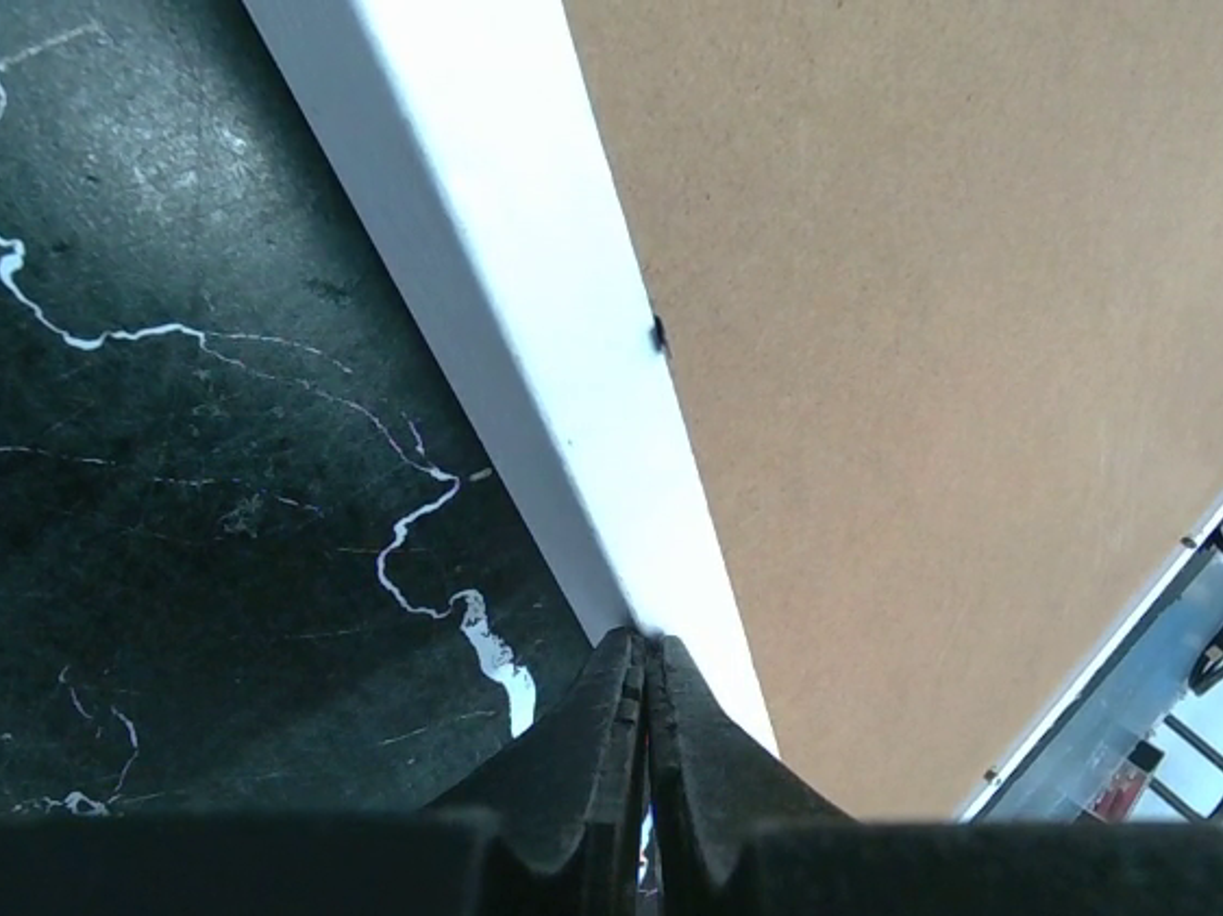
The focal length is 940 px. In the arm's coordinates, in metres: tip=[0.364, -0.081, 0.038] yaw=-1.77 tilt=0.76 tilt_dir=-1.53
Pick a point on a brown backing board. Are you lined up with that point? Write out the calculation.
Brown backing board: pixel (991, 207)
Going straight down, the gripper lands at: (555, 571)
Error right in the picture ≈ 0.088 m
Error up in the picture ≈ 0.045 m
Picture right, in the arm's axes = (cos(yaw), sin(yaw)) = (cos(-1.77), sin(-1.77)) = (-0.198, -0.980)
Picture up, in the arm's axes = (-sin(yaw), cos(yaw)) = (0.980, -0.198)
Move = error right × picture right + error up × picture up = 0.088 × (-0.198, -0.980) + 0.045 × (0.980, -0.198) = (0.027, -0.095) m
Goal = tip + move = (0.364, -0.081) + (0.027, -0.095) = (0.391, -0.176) m
Distance to move = √(0.027² + (-0.095)²) = 0.099 m
Lined up (within 0.02 m)? 0.099 ≥ 0.02, so no
